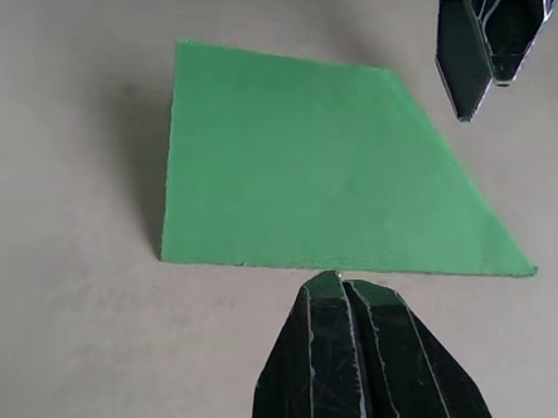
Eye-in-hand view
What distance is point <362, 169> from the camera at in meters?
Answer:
0.173 m
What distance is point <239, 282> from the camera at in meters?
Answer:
0.149 m
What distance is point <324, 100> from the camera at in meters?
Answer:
0.182 m
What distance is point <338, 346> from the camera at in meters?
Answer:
0.068 m
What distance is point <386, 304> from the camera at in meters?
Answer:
0.078 m
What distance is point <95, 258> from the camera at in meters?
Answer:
0.145 m
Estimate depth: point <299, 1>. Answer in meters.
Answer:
0.221 m
